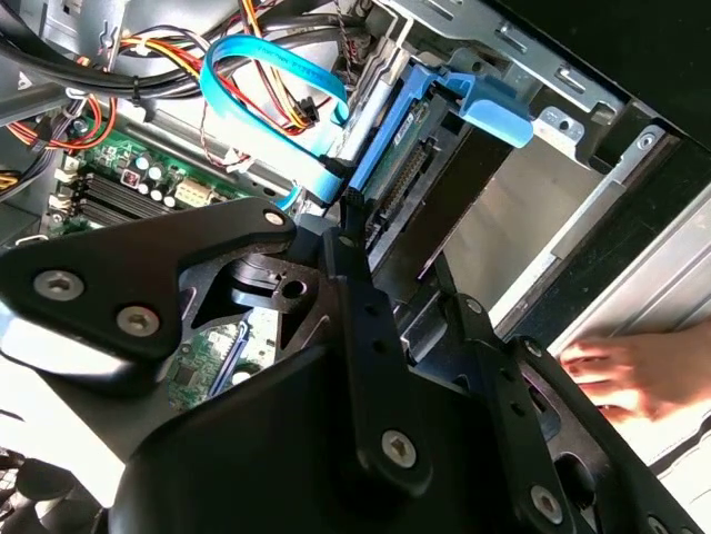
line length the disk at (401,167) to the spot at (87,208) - 25.5 cm
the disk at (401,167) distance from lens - 13.9 cm
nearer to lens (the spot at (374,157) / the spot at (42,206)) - the spot at (374,157)
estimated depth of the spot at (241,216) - 10.5 cm
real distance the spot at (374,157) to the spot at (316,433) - 10.7 cm
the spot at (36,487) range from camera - 29.6 cm
